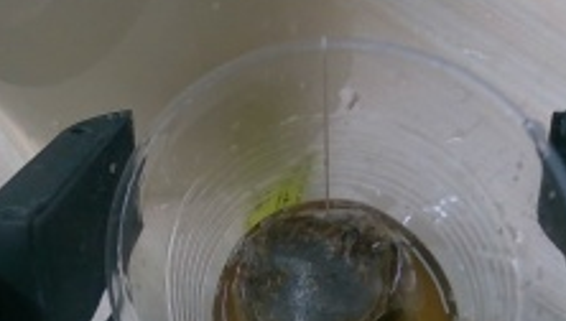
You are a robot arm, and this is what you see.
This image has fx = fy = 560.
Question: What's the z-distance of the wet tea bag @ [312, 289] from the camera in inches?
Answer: 4.8 inches

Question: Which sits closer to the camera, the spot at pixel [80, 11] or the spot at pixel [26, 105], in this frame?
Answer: The spot at pixel [80, 11]

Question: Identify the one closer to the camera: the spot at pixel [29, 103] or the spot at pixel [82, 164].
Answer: The spot at pixel [82, 164]

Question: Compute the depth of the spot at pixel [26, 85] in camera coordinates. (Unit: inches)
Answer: 5.5 inches

